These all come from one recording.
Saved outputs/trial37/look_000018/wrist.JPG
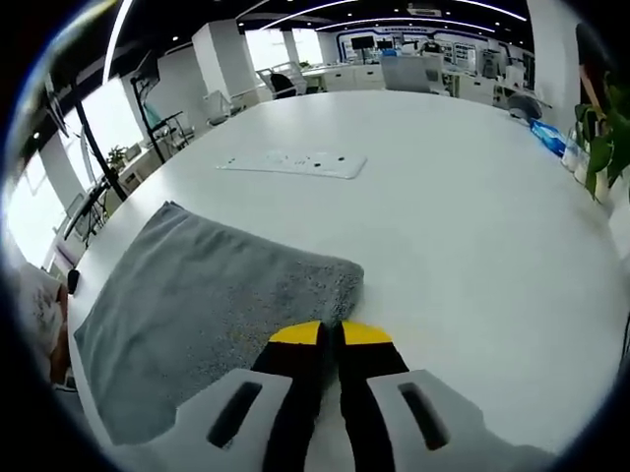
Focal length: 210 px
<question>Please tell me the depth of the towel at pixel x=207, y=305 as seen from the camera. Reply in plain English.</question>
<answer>The estimated depth of the towel at pixel x=207, y=305 from the camera is 14cm.</answer>
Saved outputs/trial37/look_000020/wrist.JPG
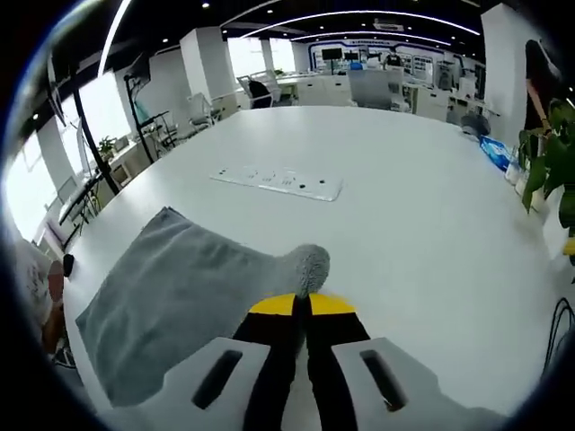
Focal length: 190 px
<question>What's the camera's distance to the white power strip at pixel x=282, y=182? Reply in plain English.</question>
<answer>From the viewpoint of this photo, the white power strip at pixel x=282, y=182 is 33cm away.</answer>
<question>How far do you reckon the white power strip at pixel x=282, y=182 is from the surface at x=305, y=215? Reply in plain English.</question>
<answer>The distance from the white power strip at pixel x=282, y=182 to the surface at x=305, y=215 is 9cm.</answer>
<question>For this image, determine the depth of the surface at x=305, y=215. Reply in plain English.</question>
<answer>In camera coordinates, the surface at x=305, y=215 has a depth of 26cm.</answer>
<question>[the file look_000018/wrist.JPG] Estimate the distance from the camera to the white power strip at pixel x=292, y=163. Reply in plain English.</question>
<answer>The white power strip at pixel x=292, y=163 has a depth from the camera of 30cm.</answer>
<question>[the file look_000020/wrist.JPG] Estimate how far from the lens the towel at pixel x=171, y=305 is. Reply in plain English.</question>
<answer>The camera sees the towel at pixel x=171, y=305 at a depth of 17cm.</answer>
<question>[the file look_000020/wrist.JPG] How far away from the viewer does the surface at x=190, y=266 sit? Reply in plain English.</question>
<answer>The camera is separated from the surface at x=190, y=266 by 22cm.</answer>
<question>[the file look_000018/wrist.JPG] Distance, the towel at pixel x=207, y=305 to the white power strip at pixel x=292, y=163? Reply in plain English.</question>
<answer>The segment joining the towel at pixel x=207, y=305 and the white power strip at pixel x=292, y=163 has a length of 23cm.</answer>
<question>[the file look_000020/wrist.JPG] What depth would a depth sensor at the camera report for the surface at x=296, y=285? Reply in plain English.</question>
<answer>The image puts the surface at x=296, y=285 at a depth of 11cm.</answer>
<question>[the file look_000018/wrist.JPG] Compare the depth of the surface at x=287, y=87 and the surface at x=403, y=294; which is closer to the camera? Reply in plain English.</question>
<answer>The surface at x=287, y=87 and the surface at x=403, y=294 differ in depth, and the closer of them is the surface at x=403, y=294.</answer>
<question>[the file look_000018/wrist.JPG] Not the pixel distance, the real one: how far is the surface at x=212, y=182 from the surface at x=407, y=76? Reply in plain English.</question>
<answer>A string stretched from the surface at x=212, y=182 to the surface at x=407, y=76 would measure 211cm.</answer>
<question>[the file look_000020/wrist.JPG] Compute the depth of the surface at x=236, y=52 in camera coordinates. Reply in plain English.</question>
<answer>By my estimate, the surface at x=236, y=52 is 375cm from the camera.</answer>
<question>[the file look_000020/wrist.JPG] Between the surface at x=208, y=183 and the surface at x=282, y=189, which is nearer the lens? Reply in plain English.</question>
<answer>In the depth comparison of the surface at x=282, y=189 and the surface at x=208, y=183, the closer one is the surface at x=282, y=189.</answer>
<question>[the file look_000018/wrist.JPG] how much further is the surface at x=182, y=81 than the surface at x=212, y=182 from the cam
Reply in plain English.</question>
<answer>Relative to the camera, the surface at x=182, y=81 is deeper than the surface at x=212, y=182 by 243cm.</answer>
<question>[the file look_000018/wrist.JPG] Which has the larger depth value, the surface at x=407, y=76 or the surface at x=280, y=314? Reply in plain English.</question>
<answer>Of the surface at x=407, y=76 and the surface at x=280, y=314, the camera is farther from the surface at x=407, y=76.</answer>
